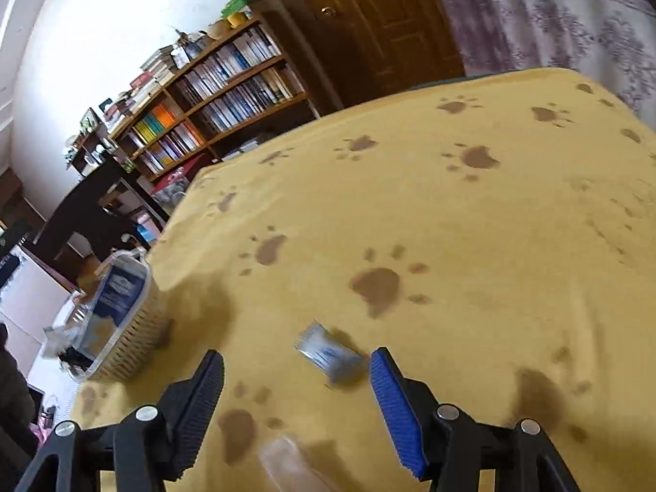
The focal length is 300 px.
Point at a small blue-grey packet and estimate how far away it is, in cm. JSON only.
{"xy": [328, 353], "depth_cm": 19.4}
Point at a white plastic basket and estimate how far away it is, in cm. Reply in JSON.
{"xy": [139, 341], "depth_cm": 28.7}
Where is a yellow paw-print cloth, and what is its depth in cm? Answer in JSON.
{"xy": [469, 229], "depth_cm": 20.9}
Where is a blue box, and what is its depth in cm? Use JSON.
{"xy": [120, 292], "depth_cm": 28.7}
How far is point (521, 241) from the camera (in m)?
0.176
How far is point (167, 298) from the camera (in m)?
0.370
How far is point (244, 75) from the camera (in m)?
1.364
